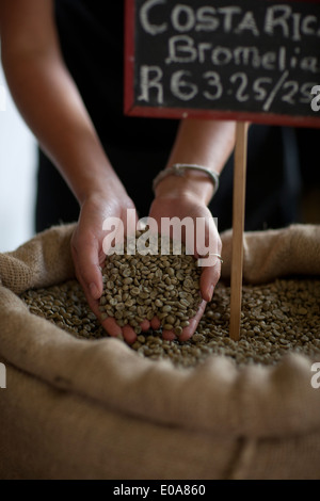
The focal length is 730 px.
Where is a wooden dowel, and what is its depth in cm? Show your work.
Pixel: (238, 226)
Edge pixels: (234, 339), (240, 122)
Span in the image = sqrt((240 - 234)^2 + (339 - 122)^2) = 217 px
Actual span ≈ 25.0 cm
Distance from the camera = focal length * actual span / span in the image = 730 * 25.0 / 217 = 84.1 cm
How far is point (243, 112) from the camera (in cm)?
78.5
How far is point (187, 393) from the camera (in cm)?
67.8
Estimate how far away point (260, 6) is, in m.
0.765
